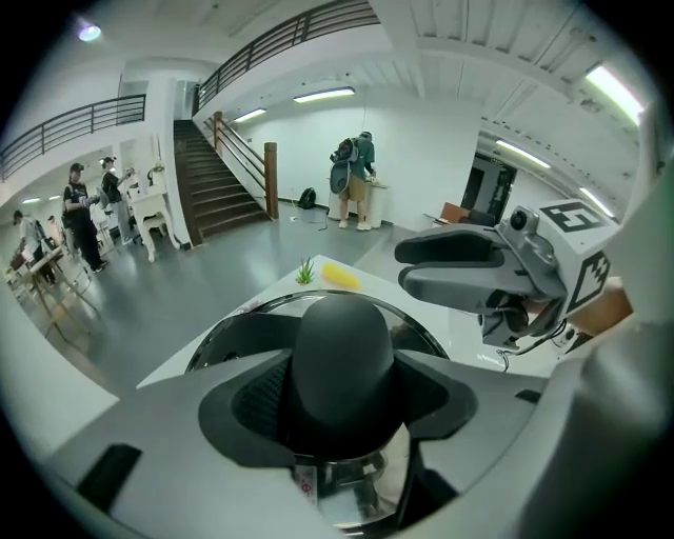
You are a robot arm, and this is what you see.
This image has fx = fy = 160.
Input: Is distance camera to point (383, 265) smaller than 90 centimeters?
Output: no
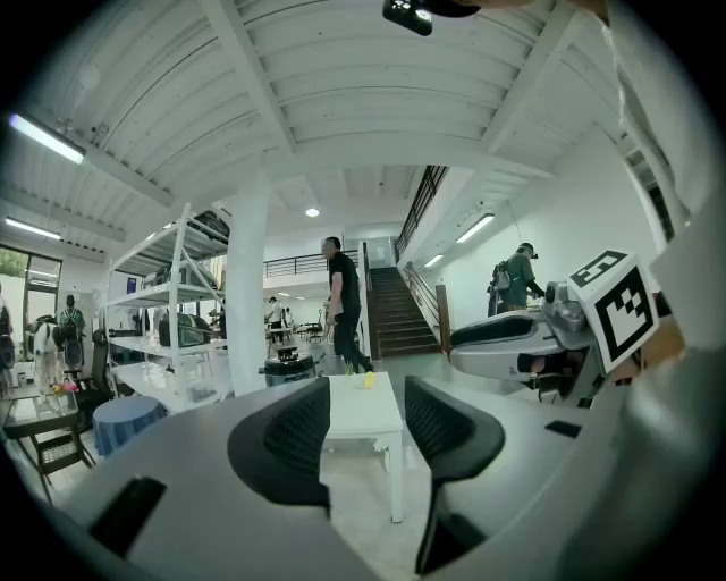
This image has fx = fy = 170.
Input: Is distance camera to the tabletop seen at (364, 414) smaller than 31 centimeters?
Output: no
